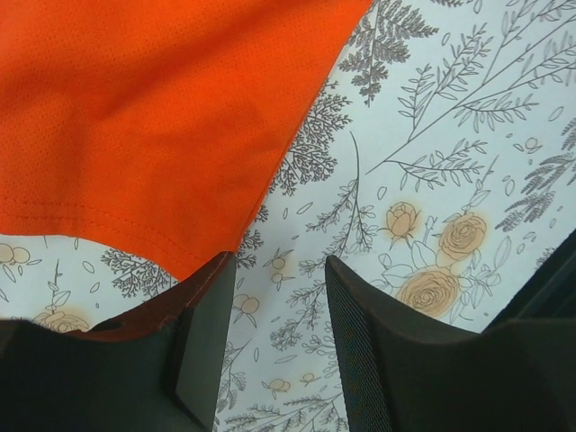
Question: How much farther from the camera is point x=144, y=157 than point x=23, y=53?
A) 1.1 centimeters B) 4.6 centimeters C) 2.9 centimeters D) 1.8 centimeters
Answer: C) 2.9 centimeters

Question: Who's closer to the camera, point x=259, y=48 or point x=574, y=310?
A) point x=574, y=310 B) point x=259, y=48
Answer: B) point x=259, y=48

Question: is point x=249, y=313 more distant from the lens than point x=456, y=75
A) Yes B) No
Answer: A) Yes

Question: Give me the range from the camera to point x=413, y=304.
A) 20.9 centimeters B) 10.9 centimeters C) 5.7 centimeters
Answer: A) 20.9 centimeters

